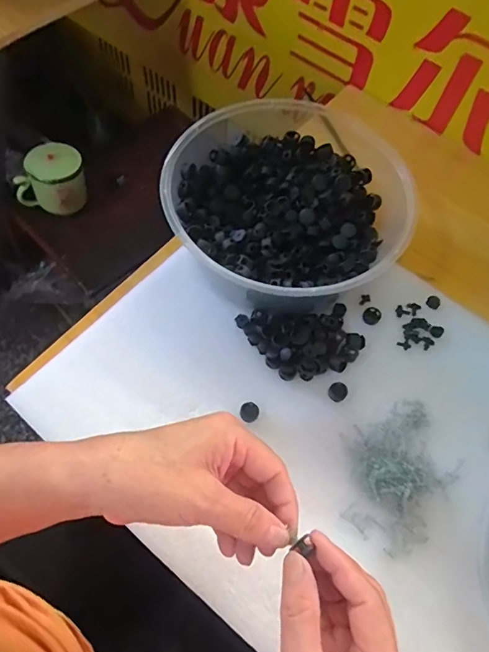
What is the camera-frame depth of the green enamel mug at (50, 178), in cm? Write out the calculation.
Edges: (12, 179), (85, 179)
Physical size across the line of sight ≈ 11.8 cm
Size in the image = 85 - 12 = 73 px
Focal length ≈ 450 px
Depth = focal length * physical size / size in the image = 450 * 11.8 / 73 = 72.7 cm
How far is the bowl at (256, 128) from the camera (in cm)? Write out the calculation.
Edges: (160, 200), (416, 200)
Physical size across the line of sight ≈ 27.1 cm
Size in the image = 416 - 160 = 256 px
Depth = focal length * physical size / size in the image = 450 * 27.1 / 256 = 47.6 cm
